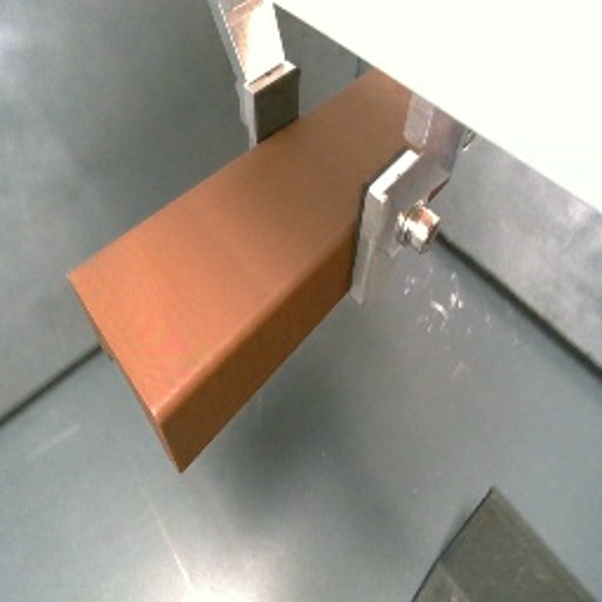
Query: Say whether the spot at pixel (534,295) is located less than 600 mm from the camera that shot this. Return a boolean.
Result: True
Query: Say whether the spot at pixel (130,440) is located less than 500 mm from the camera that shot this. Return a boolean.
Result: True
Query: Say whether the spot at pixel (24,95) is located less than 540 mm from the camera that shot this. Return a boolean.
Result: True
